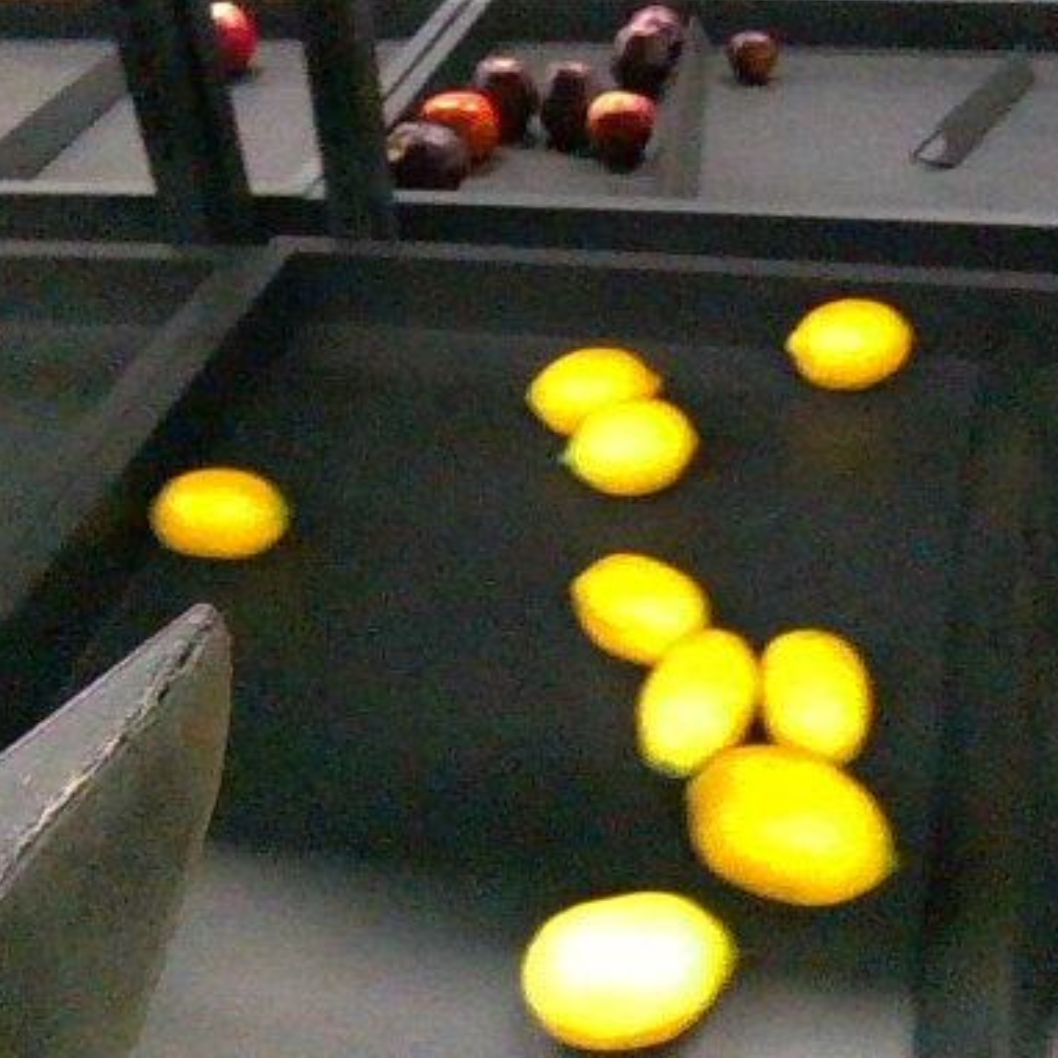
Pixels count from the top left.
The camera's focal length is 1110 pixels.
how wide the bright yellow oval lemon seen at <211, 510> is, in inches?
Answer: 2.3 inches
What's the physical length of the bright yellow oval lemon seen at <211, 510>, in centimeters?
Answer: 8.6 centimeters
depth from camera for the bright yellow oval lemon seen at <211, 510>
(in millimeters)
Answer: 708 millimeters
